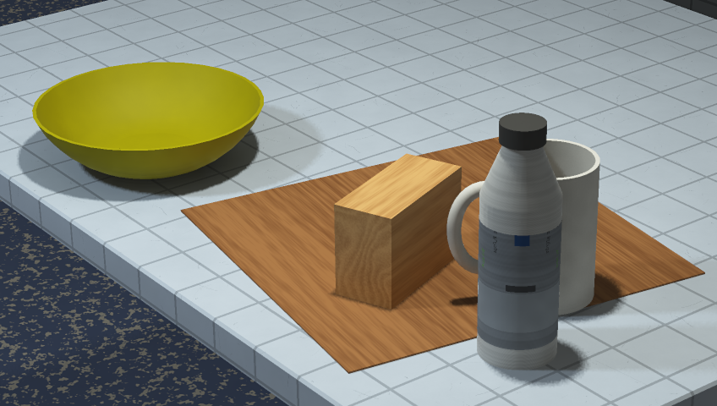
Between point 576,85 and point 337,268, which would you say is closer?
point 337,268

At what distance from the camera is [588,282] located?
129.7 cm

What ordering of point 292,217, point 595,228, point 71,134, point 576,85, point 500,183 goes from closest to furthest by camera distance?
1. point 500,183
2. point 595,228
3. point 292,217
4. point 71,134
5. point 576,85

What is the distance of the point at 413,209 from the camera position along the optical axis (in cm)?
129.7

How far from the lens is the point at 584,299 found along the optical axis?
129.9cm

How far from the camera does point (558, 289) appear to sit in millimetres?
1225

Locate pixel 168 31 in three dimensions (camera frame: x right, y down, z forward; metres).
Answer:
(-0.181, -0.163, 1.807)

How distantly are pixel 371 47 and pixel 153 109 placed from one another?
0.845 ft

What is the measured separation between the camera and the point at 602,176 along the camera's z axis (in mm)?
1499

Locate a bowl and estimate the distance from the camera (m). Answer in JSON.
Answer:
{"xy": [149, 117], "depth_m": 1.591}

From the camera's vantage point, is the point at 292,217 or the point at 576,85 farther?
the point at 576,85

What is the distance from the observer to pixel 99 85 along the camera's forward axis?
1.588 meters

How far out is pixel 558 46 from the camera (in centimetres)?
176.0

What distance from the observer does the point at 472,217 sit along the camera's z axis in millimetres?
1431

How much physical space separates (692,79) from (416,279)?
1.531 ft

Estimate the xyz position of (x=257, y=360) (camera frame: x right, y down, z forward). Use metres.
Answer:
(-0.067, 0.105, 1.262)

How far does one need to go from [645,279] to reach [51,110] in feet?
1.683
